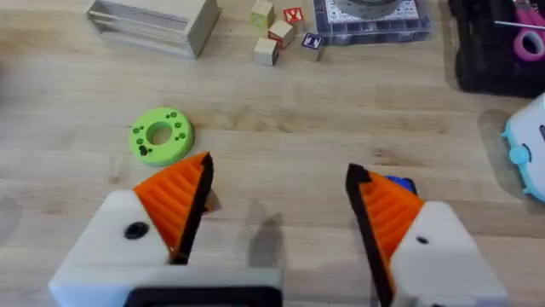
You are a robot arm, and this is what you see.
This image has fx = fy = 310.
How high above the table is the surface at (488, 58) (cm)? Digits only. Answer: 6.1
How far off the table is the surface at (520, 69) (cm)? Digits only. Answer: 6.0
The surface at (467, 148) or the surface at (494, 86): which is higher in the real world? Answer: surface at (494, 86)
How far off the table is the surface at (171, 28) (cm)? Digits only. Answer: 4.3
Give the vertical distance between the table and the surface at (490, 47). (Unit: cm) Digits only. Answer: 6.3
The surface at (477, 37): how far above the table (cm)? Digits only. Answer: 6.0
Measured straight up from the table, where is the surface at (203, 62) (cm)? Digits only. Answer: 0.0
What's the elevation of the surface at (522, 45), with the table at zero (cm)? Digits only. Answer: 6.4
